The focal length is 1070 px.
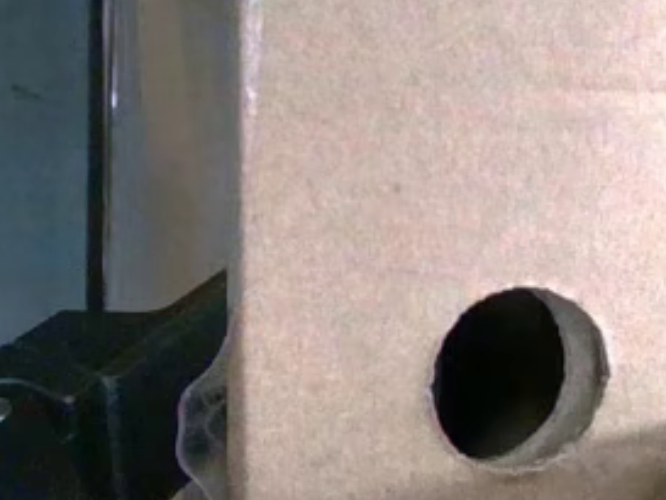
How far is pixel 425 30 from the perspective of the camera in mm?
105

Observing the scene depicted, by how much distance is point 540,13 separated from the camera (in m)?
0.107

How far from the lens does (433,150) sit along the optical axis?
0.106m

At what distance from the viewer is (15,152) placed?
1.124 feet

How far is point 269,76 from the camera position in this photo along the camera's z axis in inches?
4.01

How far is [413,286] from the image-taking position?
0.351ft

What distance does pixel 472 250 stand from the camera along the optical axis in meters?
0.108

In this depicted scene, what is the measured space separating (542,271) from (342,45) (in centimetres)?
3.1

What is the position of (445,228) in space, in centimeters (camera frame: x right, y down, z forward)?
(1.1, -0.2, 10.7)

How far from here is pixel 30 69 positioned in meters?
0.339

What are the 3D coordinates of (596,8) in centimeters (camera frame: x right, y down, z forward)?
(2.7, -2.5, 10.8)

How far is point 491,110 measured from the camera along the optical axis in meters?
0.107

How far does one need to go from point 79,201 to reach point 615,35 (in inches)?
10.55

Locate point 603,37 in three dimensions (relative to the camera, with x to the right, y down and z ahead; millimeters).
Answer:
(28, -22, 108)
